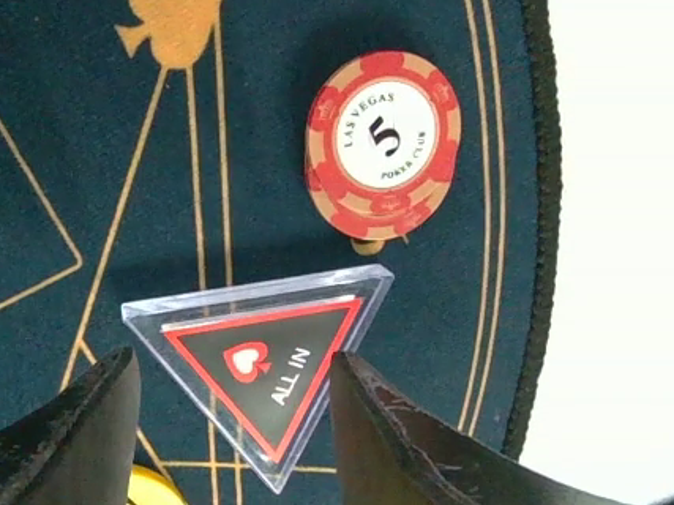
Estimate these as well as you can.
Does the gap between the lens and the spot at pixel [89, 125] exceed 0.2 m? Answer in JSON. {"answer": false}
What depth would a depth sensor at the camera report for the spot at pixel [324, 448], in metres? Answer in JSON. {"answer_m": 0.206}
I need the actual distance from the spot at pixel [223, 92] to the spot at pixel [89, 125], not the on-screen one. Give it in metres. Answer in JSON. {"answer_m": 0.033}
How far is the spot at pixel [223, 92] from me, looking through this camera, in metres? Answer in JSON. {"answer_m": 0.164}
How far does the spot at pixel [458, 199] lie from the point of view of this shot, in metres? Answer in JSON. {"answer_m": 0.196}
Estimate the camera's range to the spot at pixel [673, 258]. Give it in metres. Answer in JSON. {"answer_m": 0.237}
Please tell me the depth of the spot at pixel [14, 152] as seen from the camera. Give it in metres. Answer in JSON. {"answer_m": 0.150}
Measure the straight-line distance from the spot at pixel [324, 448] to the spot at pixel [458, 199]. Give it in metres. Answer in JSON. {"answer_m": 0.084}
